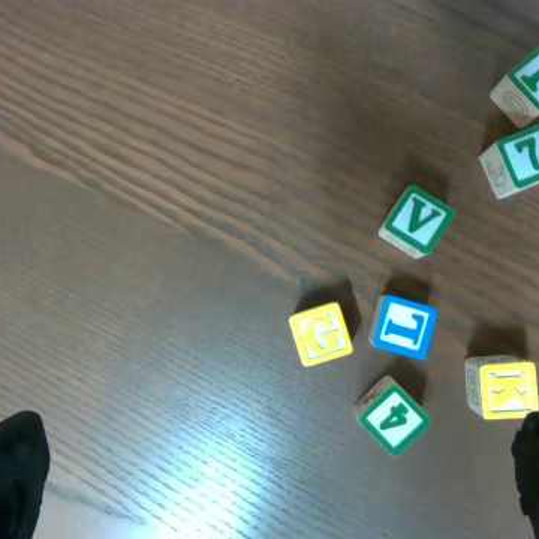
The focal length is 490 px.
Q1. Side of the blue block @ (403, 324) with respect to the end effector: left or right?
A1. right

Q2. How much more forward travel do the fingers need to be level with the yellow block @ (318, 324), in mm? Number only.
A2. 164

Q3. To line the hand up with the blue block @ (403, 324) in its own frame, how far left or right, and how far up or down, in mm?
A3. 72 to the right and 74 down

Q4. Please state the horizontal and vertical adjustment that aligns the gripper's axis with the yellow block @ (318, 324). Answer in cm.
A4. 2.4 to the right and 7.7 down

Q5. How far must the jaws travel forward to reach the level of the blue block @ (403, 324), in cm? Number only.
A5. 16.0

